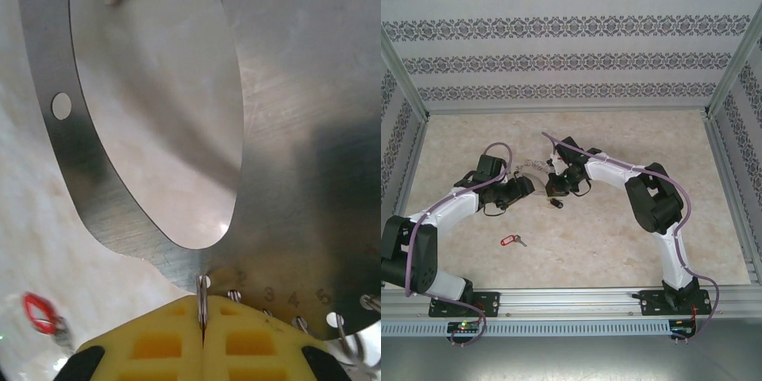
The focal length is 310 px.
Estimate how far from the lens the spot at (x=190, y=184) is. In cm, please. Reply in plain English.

It's roughly 12 cm from the lens.

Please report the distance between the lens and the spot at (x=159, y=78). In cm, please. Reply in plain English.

Looks like 12 cm.

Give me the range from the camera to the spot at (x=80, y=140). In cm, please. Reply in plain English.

About 11 cm from the camera.

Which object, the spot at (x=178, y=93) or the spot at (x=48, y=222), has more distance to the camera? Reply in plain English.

Farther: the spot at (x=48, y=222)

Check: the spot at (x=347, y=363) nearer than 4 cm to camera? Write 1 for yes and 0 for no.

0

